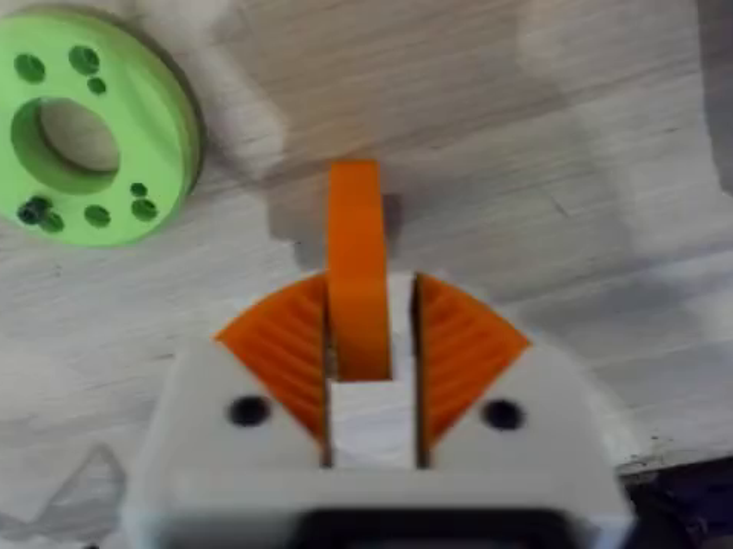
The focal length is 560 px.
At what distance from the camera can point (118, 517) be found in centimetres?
36.2

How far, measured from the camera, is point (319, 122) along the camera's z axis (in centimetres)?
22.0

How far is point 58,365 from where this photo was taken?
0.29 meters

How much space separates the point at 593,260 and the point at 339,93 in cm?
13.8

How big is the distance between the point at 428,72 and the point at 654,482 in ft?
0.92

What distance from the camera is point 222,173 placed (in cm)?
23.1

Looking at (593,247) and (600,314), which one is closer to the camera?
(593,247)

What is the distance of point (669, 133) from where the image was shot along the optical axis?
0.23m

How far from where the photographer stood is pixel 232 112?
0.22 meters

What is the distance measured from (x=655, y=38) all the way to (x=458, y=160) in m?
0.08

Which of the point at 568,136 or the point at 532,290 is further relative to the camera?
the point at 532,290

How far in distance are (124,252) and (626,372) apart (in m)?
0.26

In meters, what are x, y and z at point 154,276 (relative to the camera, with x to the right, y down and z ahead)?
(-0.098, 0.001, 0.259)

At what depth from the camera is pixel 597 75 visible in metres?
0.21

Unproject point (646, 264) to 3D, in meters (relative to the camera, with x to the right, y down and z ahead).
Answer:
(0.130, -0.005, 0.259)

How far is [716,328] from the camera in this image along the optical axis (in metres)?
0.28

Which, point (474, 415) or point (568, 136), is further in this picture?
point (568, 136)

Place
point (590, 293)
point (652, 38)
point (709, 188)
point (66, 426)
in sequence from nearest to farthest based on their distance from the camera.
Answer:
point (652, 38) → point (709, 188) → point (590, 293) → point (66, 426)

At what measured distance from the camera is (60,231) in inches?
8.80

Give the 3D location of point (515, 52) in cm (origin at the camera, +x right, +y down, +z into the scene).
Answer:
(5.5, -8.3, 20.6)

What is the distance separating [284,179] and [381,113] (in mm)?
48

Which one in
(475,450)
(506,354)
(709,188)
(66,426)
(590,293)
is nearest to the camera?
(475,450)

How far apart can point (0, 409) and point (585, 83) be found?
33.4cm
